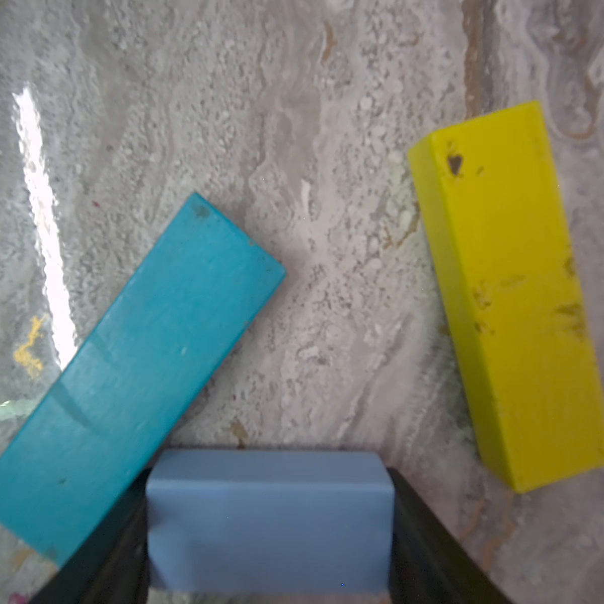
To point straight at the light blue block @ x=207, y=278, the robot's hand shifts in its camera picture up.
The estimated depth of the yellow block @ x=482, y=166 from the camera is 82 millimeters.
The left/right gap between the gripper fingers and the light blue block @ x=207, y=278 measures 15 millimeters left.
